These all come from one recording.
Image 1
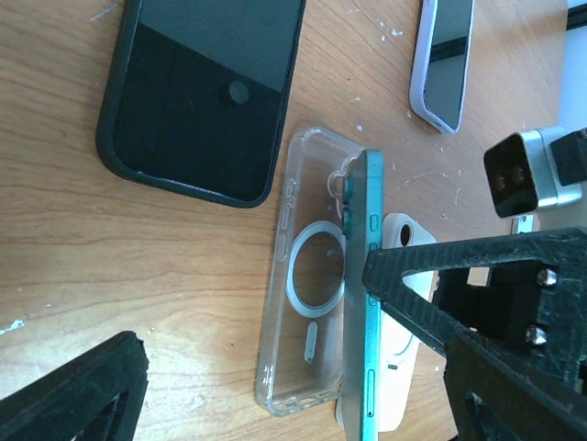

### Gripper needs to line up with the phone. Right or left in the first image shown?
Left.

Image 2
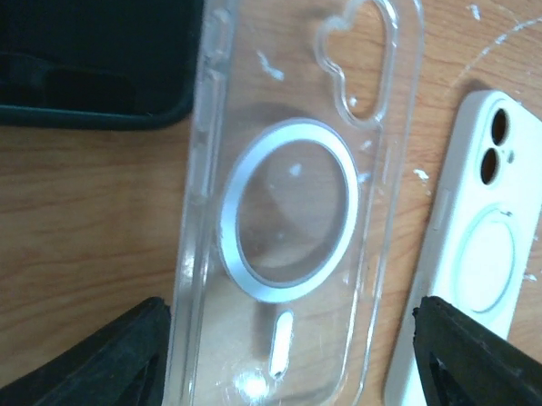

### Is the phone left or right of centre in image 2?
Right.

